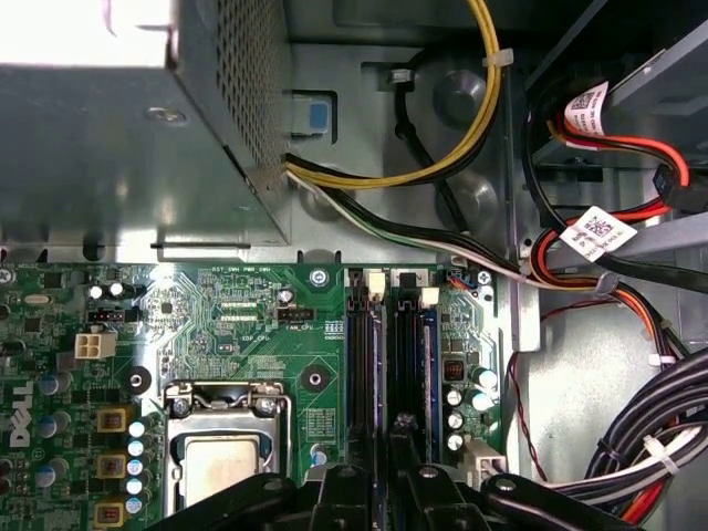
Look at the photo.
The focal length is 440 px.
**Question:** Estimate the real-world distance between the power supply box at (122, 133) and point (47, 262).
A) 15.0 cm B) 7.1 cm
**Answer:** A

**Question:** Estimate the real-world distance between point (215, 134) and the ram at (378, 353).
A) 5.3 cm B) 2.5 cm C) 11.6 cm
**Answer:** C

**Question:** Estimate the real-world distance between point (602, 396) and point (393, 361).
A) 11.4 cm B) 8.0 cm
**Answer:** A

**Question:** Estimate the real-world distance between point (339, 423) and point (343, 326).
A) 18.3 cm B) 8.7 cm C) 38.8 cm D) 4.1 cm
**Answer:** D

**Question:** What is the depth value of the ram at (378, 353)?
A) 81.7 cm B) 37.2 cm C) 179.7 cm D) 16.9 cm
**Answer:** D

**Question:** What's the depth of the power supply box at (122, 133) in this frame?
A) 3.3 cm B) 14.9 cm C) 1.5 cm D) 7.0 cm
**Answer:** D

